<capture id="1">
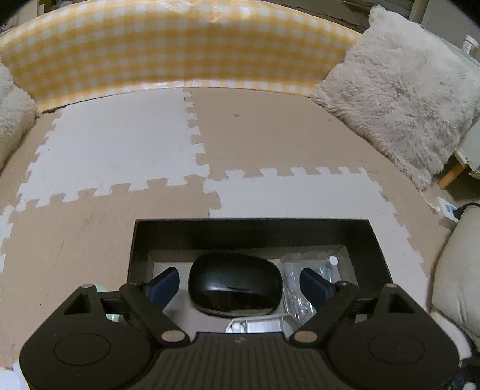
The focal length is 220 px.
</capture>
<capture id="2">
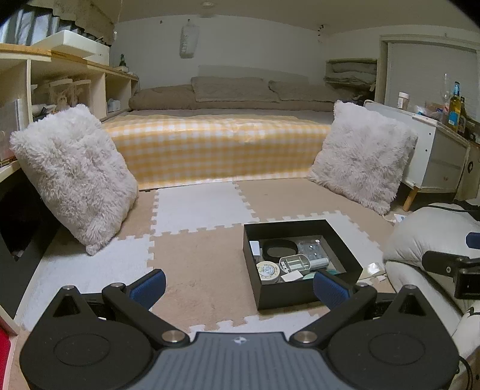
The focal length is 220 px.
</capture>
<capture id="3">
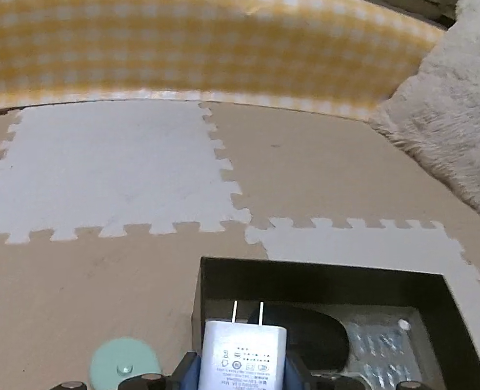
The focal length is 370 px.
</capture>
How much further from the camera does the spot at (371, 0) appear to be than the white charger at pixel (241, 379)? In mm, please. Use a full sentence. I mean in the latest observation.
With the white charger at pixel (241, 379) set to zero depth, the spot at (371, 0) sits at 1409 millimeters.
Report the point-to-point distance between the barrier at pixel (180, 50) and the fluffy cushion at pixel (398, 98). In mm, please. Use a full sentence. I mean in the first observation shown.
The distance from the barrier at pixel (180, 50) to the fluffy cushion at pixel (398, 98) is 456 millimeters.
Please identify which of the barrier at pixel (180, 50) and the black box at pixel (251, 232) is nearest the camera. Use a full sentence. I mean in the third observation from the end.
Between the barrier at pixel (180, 50) and the black box at pixel (251, 232), the one that comes first in depth is the black box.
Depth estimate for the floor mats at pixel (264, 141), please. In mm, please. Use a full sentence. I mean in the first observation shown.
The floor mats at pixel (264, 141) is at a depth of 340 millimeters.
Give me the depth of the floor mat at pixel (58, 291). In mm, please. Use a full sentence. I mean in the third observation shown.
Looking through the camera, the floor mat at pixel (58, 291) is about 261 millimeters away.
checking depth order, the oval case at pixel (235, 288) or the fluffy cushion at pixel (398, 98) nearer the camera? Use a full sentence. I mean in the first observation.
Between the oval case at pixel (235, 288) and the fluffy cushion at pixel (398, 98), the one more in the foreground is the oval case.
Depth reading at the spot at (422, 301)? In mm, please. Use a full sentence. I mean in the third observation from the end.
Along the camera's viewing axis, the spot at (422, 301) is 217 millimeters out.
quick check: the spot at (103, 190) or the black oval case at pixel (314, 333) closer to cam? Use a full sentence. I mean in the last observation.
Measured from the camera, the closer of the spot at (103, 190) and the black oval case at pixel (314, 333) is the black oval case at pixel (314, 333).
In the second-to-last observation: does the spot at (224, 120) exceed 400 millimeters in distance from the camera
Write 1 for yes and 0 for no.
1
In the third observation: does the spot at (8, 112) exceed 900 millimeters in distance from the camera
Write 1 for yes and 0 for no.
0
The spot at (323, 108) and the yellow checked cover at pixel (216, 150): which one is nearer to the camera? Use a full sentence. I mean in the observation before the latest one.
The nearer to the camera, of the spot at (323, 108) and the yellow checked cover at pixel (216, 150), is the yellow checked cover at pixel (216, 150).
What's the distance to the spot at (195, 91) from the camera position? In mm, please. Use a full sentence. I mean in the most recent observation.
Seen from the camera, the spot at (195, 91) lies at a depth of 575 millimeters.
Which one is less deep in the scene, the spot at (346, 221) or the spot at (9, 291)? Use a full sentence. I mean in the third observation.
Looking at the spot at (346, 221) and the spot at (9, 291), what sits nearer the lens is the spot at (9, 291).
